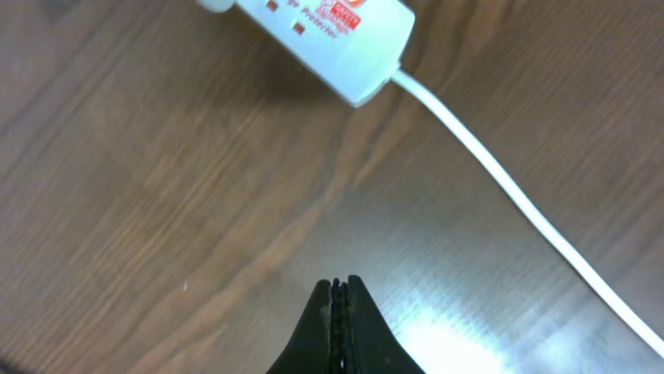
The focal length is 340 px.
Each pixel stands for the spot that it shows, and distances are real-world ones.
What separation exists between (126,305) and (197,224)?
0.091m

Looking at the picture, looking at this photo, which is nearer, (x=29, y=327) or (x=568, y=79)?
(x=568, y=79)

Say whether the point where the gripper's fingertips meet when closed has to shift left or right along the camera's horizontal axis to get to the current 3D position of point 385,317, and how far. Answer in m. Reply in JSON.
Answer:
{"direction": "right", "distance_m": 0.040}

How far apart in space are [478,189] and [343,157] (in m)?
0.092

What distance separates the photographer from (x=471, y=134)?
218 millimetres

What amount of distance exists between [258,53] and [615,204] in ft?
0.834

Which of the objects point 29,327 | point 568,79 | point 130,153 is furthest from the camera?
point 29,327

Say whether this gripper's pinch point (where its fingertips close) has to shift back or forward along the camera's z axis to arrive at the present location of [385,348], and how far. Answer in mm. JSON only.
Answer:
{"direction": "back", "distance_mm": 34}

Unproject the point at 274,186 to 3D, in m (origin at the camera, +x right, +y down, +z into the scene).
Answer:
(-0.038, 0.001, 0.239)

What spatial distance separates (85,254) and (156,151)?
102 mm

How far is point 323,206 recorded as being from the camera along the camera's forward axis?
0.236 meters

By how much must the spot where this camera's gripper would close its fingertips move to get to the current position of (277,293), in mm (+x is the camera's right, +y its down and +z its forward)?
(-37, 44, 150)

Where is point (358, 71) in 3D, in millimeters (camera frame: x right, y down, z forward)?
(18, -68, 200)

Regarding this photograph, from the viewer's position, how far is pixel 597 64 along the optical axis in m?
0.208

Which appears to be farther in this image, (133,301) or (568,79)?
(133,301)

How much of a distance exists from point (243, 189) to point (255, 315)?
9.3 cm

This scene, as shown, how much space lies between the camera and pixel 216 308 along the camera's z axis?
0.252 metres

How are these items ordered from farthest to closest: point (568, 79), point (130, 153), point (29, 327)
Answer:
point (29, 327) > point (130, 153) > point (568, 79)

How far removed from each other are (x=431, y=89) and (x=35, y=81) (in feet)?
0.968

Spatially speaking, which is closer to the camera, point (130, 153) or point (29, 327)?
point (130, 153)

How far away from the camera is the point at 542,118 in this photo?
214 mm

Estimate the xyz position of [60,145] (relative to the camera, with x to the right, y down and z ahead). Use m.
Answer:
(-0.207, -0.030, 0.258)

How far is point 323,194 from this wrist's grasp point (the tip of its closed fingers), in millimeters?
143

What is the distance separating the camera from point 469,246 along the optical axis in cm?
22.4

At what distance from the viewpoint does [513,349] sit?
0.225 metres

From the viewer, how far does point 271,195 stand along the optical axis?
240mm

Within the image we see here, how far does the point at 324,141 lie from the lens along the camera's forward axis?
23.2 centimetres
